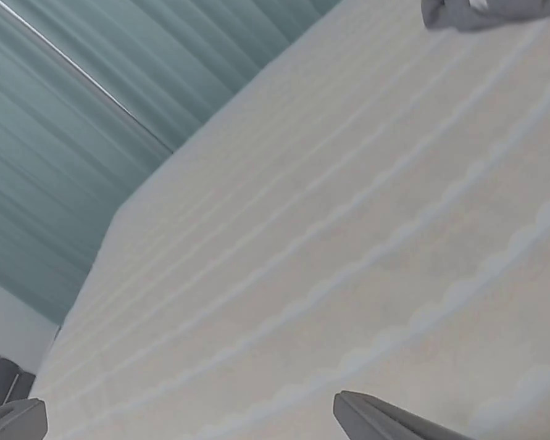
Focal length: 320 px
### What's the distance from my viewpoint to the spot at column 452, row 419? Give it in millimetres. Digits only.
154

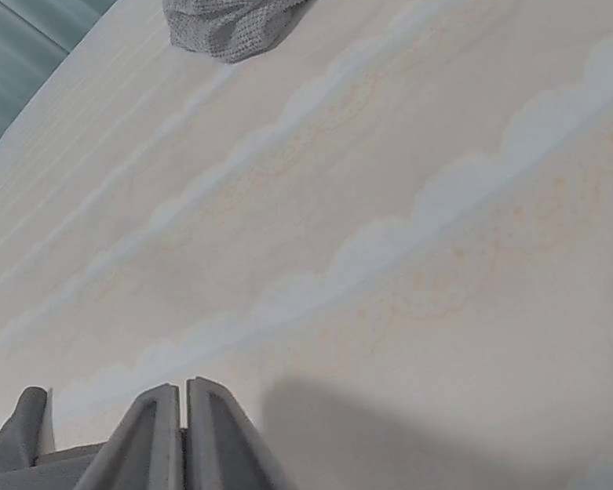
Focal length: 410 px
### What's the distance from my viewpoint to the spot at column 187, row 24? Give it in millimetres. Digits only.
214

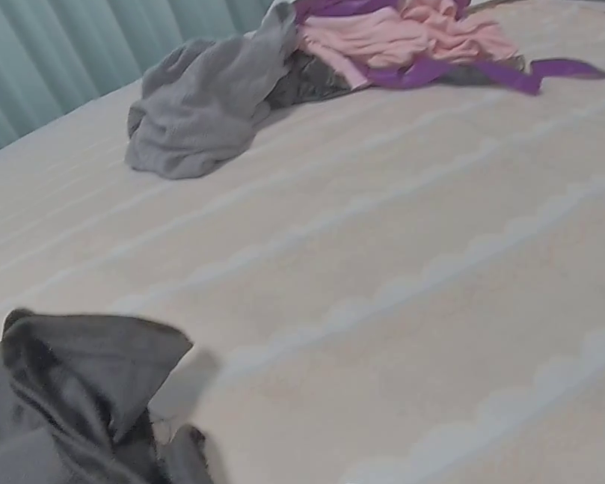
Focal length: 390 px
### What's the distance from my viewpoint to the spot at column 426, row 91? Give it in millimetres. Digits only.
411

